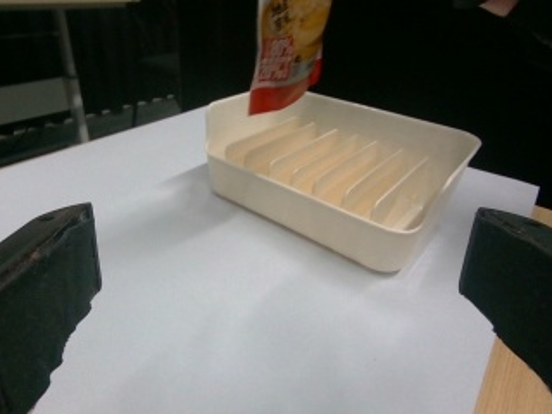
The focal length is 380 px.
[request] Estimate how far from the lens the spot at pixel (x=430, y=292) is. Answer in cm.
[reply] about 30.7 cm
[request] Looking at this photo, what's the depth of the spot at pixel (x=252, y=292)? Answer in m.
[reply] about 0.288 m
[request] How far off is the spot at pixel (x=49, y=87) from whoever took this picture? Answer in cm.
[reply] about 158.1 cm
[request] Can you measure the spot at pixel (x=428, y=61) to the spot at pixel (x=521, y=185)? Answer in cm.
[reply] about 33.3 cm
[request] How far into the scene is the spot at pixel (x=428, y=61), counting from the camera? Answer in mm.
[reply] about 714 mm
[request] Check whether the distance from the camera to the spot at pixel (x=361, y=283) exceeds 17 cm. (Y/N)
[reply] Y
